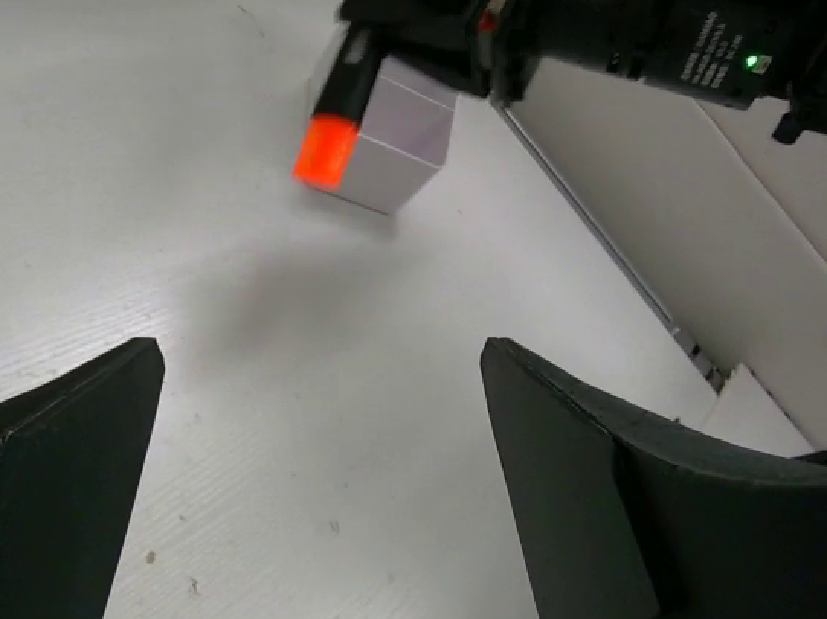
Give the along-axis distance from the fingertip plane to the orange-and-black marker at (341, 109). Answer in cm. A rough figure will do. 19
